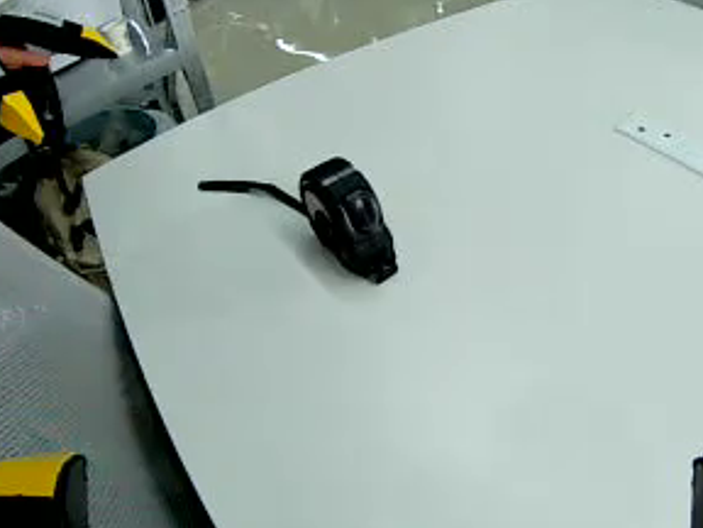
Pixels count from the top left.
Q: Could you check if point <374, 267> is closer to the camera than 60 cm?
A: yep
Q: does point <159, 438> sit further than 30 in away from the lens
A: nope
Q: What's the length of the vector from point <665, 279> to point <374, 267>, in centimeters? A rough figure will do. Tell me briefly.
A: Straight-line distance, point <665, 279> to point <374, 267>: 25 cm.
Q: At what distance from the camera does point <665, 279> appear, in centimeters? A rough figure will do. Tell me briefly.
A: Measured from the camera, point <665, 279> is 39 cm away.
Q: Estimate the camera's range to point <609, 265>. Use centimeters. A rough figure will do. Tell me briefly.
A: The estimated depth of point <609, 265> from the camera is 41 cm.
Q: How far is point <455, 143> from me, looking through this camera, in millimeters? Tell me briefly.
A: Measured from the camera, point <455, 143> is 572 mm away.
